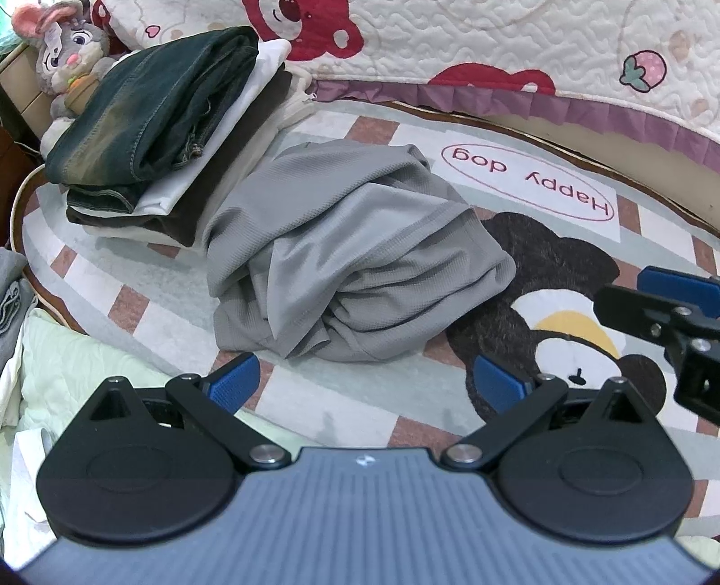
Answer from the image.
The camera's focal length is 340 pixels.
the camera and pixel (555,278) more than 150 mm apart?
Yep.

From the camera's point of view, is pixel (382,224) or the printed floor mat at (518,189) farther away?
printed floor mat at (518,189)

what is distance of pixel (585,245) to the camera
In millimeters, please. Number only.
371

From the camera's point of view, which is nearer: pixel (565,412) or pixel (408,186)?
pixel (565,412)

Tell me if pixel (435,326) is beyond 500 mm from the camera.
Nope.

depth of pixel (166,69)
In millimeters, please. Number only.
275

